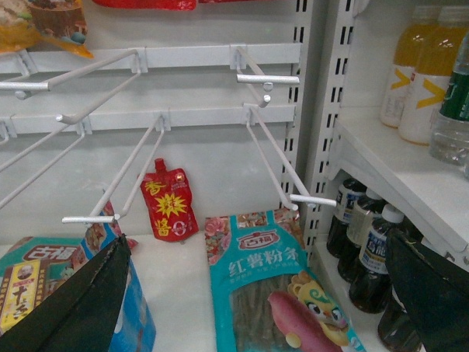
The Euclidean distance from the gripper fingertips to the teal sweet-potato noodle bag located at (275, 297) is 40.4 cm.
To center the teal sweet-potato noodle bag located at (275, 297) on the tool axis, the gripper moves 6.3 cm right and 32.1 cm down.
